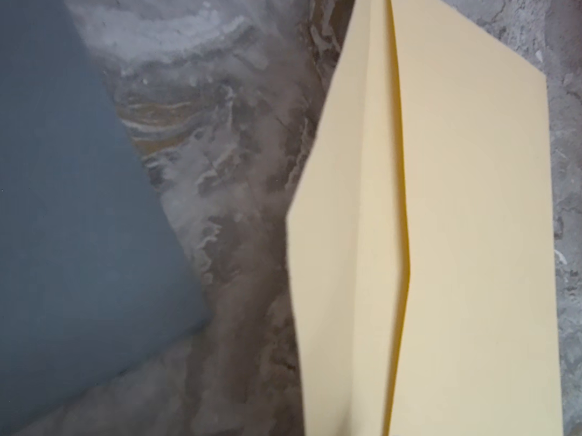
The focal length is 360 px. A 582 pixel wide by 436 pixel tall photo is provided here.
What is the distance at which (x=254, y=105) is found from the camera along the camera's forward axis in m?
0.109

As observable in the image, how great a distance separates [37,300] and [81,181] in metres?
0.025

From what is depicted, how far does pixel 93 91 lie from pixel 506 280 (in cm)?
14.8

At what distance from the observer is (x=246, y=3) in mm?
114

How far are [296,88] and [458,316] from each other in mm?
91

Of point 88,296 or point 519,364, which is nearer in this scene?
point 88,296

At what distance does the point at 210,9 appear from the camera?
109 millimetres

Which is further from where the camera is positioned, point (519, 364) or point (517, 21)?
point (517, 21)

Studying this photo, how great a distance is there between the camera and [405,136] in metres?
0.127

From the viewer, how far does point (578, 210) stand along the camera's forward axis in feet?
0.554

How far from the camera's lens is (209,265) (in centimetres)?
9.5

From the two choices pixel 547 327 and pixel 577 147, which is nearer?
pixel 547 327

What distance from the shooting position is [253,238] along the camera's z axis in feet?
0.330

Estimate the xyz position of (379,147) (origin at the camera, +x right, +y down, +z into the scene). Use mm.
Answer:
(30, -22, 122)

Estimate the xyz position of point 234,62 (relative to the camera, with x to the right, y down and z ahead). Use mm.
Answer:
(-15, -40, 109)

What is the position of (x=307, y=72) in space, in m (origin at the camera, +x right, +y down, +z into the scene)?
(0.006, -0.042, 0.118)

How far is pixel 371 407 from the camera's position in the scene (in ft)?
0.336

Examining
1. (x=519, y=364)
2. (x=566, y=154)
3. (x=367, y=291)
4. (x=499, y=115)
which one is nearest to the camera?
(x=367, y=291)

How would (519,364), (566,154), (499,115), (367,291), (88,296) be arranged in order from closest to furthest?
1. (88,296)
2. (367,291)
3. (519,364)
4. (499,115)
5. (566,154)

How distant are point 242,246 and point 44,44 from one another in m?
0.059

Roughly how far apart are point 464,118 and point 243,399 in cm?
12.6

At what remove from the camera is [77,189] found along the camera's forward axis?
0.088 meters

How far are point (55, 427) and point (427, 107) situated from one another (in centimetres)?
13.7
